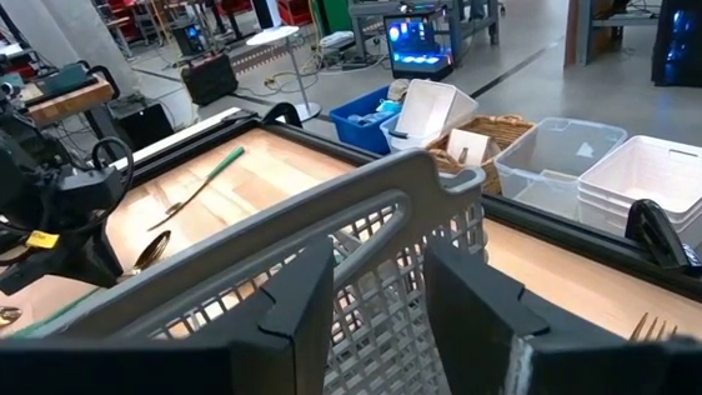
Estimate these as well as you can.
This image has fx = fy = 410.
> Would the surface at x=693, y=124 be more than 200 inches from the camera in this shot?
no
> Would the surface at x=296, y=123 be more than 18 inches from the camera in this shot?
yes
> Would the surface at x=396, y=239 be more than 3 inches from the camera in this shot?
yes
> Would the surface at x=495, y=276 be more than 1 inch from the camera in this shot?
yes
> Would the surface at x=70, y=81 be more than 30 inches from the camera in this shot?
yes
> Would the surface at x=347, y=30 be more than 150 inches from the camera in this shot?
yes
